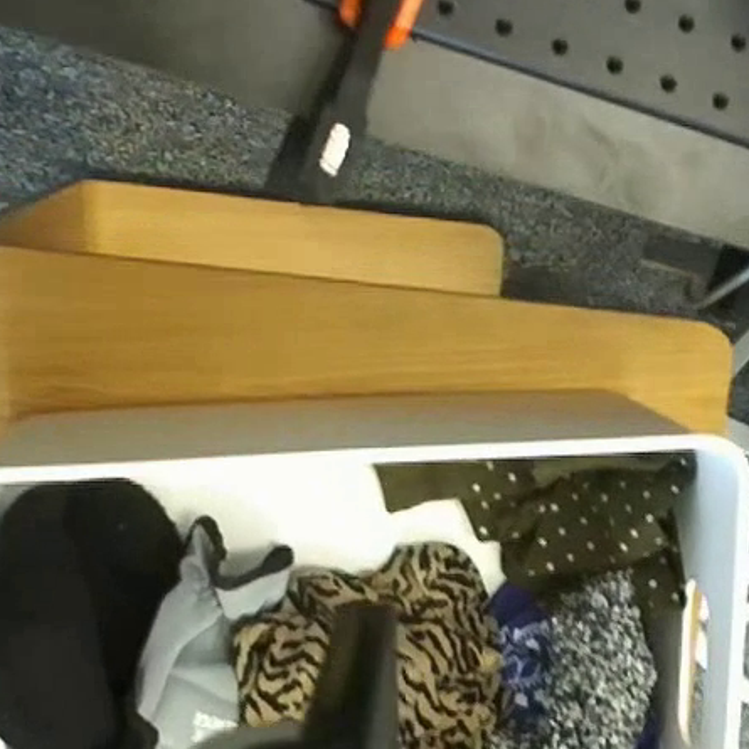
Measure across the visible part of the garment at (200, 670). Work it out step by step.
Real span: about 5.5 cm
Edge pixels: (144, 650), (234, 683)
Span in the image = sqrt((234 - 144)^2 + (683 - 650)^2) = 96 px
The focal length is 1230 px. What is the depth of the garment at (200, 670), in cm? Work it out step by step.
Depth = focal length * real span / span in the image = 1230 * 5.5 / 96 = 70.5 cm
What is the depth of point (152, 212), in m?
1.190
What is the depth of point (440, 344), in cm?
72.3
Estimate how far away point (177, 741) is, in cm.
65.7
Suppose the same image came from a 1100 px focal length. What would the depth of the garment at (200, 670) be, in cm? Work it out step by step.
Depth = focal length * real span / span in the image = 1100 * 5.5 / 96 = 63.0 cm
